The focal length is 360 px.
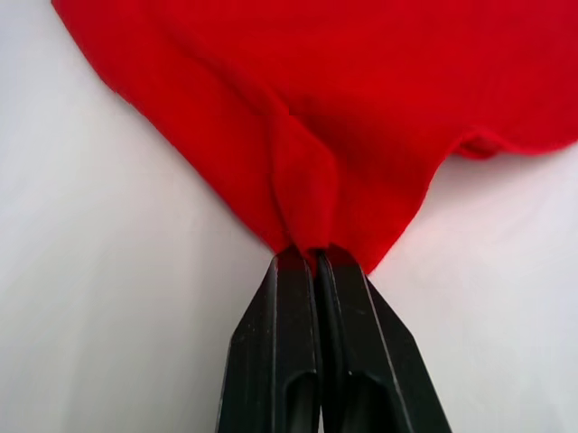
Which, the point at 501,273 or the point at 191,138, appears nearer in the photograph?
the point at 501,273

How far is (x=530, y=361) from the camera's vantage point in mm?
85

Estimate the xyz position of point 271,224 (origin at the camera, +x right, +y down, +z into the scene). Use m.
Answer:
(-0.005, 0.003, 0.102)

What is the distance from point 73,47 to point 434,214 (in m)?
0.206

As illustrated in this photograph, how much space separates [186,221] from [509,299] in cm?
9.8

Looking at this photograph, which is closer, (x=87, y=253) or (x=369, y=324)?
(x=369, y=324)

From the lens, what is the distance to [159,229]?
0.391 ft

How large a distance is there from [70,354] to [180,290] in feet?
0.123

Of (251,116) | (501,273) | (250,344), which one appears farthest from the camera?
(251,116)

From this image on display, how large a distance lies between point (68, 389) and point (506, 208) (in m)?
0.137

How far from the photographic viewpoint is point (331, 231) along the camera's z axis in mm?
96

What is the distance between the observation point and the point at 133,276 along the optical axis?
113 millimetres

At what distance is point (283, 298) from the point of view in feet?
0.216

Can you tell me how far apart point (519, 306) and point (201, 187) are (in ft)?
0.328

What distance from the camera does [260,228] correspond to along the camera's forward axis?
4.08 inches

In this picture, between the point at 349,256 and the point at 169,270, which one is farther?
the point at 169,270

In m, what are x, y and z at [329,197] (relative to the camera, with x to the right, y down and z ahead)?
(0.011, -0.005, 0.100)

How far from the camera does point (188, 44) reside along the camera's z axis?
15.4 centimetres

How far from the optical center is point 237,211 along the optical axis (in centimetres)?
11.0

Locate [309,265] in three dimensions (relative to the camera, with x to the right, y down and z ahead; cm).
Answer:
(0.4, 1.1, 7.8)

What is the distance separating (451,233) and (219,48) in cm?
11.5

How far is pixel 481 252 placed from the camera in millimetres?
99

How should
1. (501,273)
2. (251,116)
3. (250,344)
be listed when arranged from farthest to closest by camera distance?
1. (251,116)
2. (501,273)
3. (250,344)
